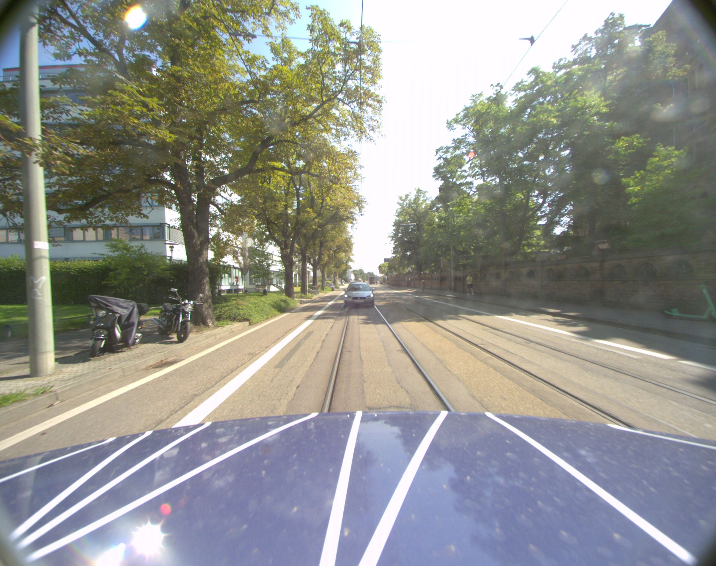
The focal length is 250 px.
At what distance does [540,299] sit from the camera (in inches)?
564

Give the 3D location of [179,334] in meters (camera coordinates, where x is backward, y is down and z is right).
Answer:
(-6.72, 1.30, -4.80)

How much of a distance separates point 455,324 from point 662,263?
734 centimetres

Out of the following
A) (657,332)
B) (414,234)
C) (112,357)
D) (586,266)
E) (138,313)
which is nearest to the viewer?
(112,357)

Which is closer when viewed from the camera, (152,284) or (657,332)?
(657,332)

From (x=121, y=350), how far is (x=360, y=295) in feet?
32.8

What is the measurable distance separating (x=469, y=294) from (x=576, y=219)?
467 inches

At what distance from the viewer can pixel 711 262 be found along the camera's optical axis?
7423mm

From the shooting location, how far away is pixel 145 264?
44.5 feet

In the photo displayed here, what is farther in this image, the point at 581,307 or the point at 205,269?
the point at 581,307

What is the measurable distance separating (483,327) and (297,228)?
42.9 ft

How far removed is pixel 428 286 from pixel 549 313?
27004mm

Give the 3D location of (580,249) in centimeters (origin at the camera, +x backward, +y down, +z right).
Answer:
(-1937, -281, 1705)

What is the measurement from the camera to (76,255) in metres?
22.9

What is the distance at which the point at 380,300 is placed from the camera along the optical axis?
2063cm

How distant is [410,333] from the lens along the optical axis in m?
7.89

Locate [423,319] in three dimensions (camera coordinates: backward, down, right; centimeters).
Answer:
(-1047, 141, 266)

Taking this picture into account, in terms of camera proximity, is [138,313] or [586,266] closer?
[138,313]

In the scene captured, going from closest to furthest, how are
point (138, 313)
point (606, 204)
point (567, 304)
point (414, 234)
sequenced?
point (138, 313) < point (567, 304) < point (606, 204) < point (414, 234)

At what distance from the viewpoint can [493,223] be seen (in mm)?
18806

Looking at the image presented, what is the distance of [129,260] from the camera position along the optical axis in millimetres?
13506

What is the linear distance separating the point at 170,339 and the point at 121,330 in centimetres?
200

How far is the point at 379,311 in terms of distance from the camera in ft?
44.4
